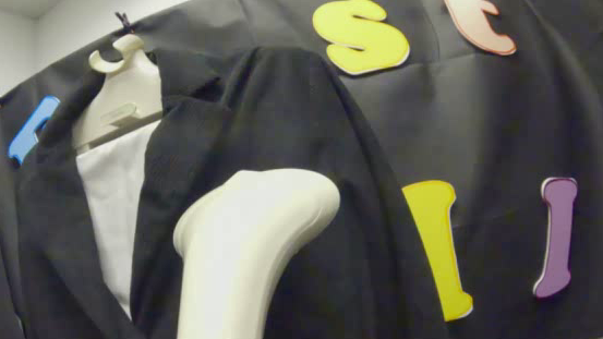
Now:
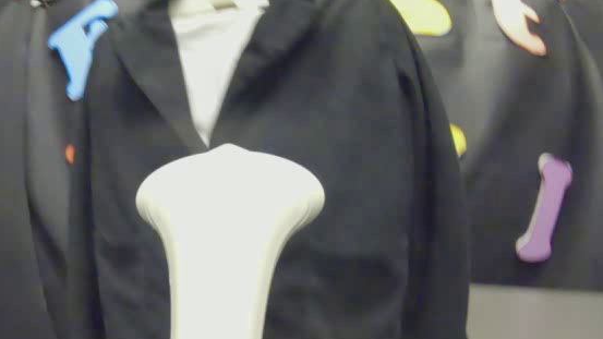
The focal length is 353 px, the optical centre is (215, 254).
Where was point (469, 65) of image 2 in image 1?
[441, 94]
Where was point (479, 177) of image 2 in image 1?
[476, 229]
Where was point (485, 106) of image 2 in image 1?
[470, 139]
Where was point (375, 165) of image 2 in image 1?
[326, 315]
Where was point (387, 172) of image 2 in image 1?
[343, 321]
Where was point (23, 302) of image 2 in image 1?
out of view
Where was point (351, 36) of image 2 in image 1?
[271, 135]
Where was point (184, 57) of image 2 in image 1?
[90, 202]
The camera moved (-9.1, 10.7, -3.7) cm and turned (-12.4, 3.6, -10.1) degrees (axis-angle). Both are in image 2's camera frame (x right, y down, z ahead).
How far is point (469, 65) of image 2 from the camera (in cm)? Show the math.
Match in image 1: (441, 94)
Lens distortion: too large to triangulate
Depth ≈ 52.8 cm
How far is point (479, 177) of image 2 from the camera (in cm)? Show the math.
Match in image 1: (476, 229)
Lens distortion: too large to triangulate
Depth ≈ 60.5 cm
